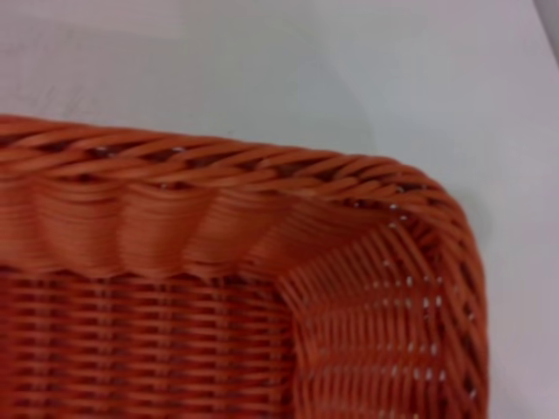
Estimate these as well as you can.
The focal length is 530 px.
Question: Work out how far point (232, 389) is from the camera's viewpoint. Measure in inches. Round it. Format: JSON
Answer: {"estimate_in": 9}

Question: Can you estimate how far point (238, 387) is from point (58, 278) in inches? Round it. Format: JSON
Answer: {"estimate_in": 3}

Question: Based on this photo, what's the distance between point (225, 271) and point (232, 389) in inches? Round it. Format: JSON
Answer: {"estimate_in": 2}

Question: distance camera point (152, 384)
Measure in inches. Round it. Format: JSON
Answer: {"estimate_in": 9}

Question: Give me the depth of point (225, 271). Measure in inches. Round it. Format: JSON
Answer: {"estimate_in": 9}

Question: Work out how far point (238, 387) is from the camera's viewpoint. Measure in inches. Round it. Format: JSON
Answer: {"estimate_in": 9}

